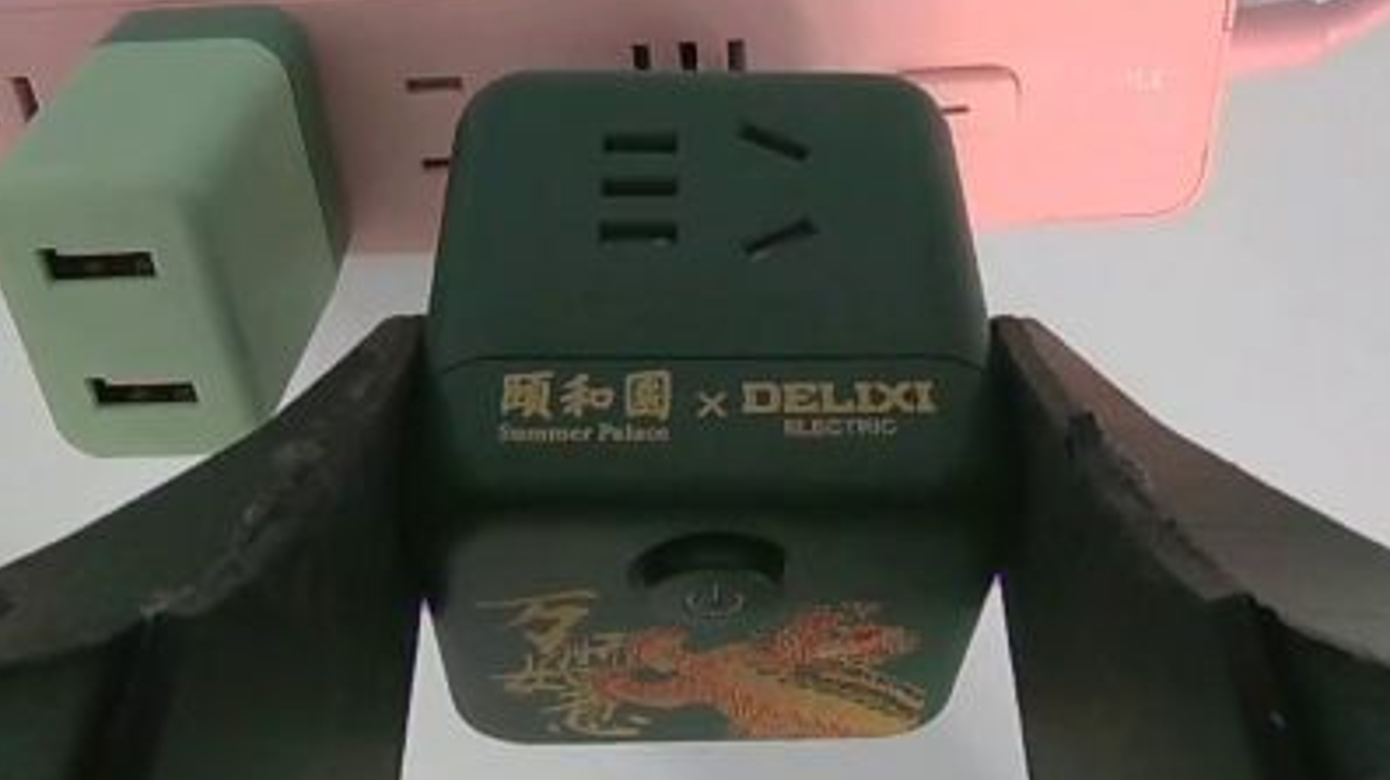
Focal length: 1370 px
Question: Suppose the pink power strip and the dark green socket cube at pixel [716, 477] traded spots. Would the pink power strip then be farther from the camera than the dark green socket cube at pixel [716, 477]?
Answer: no

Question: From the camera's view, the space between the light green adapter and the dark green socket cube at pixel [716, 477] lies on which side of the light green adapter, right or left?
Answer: right

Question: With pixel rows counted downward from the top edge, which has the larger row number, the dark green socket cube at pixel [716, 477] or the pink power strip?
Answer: the dark green socket cube

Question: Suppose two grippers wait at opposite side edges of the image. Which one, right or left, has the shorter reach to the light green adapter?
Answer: left

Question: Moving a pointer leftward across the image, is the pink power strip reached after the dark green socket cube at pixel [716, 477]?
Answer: no

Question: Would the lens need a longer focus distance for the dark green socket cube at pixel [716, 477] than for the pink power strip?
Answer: no

